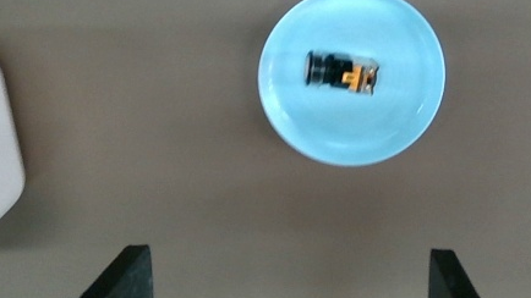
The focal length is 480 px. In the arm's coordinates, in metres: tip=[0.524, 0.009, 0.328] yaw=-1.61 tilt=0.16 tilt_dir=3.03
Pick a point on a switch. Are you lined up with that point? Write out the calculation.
Switch: pixel (341, 75)
Where the gripper would land: (314, 66)
Error right in the image ≈ 0.025 m
Error up in the image ≈ -0.008 m
Image right, in the arm's axes = (cos(yaw), sin(yaw)) = (cos(-1.61), sin(-1.61)) = (-0.039, -0.999)
Image up, in the arm's axes = (-sin(yaw), cos(yaw)) = (0.999, -0.039)
Move = error right × image right + error up × image up = 0.025 × (-0.039, -0.999) + (-0.008) × (0.999, -0.039) = (-0.009, -0.025) m
New position = tip + move = (0.524, 0.009) + (-0.009, -0.025) = (0.515, -0.016) m
Distance to move = √((-0.009)² + (-0.025)²) = 0.027 m
Lined up (within 0.02 m)? 0.027 ≥ 0.02, so no
